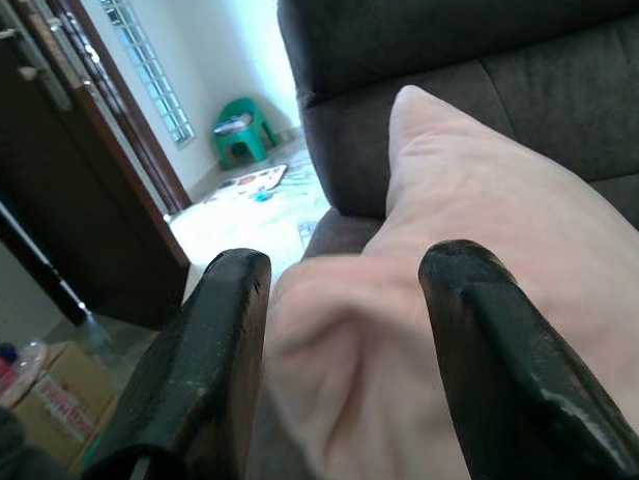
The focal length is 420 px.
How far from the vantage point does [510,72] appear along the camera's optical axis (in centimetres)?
54.7

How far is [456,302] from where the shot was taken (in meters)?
0.080

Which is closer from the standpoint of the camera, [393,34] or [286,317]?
[286,317]

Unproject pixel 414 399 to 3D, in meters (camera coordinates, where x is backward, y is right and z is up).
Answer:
(-0.156, 0.035, -0.060)

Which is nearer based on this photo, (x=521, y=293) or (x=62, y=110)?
(x=521, y=293)

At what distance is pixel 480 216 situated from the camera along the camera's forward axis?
23.5 cm

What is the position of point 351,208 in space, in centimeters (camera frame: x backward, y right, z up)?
(-65.5, 4.9, 4.9)

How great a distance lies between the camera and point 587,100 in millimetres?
524

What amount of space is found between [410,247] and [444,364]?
0.429 feet

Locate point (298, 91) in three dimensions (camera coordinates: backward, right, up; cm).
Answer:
(-66.2, -3.3, 23.5)

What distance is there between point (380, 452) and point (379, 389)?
2.6cm

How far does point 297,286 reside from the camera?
0.169 m

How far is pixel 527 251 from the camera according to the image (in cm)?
20.7

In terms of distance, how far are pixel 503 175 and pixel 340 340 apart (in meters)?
0.191

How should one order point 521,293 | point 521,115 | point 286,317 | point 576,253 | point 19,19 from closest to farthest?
point 521,293
point 286,317
point 576,253
point 521,115
point 19,19

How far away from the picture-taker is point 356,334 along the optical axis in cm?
15.7

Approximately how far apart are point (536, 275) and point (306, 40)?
0.520 m

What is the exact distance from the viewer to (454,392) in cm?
8.9

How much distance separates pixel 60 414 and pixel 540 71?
1075mm

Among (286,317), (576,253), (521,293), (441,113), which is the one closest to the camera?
(521,293)

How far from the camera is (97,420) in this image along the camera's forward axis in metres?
0.951

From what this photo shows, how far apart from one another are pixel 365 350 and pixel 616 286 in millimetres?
144

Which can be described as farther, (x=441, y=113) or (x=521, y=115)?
(x=521, y=115)
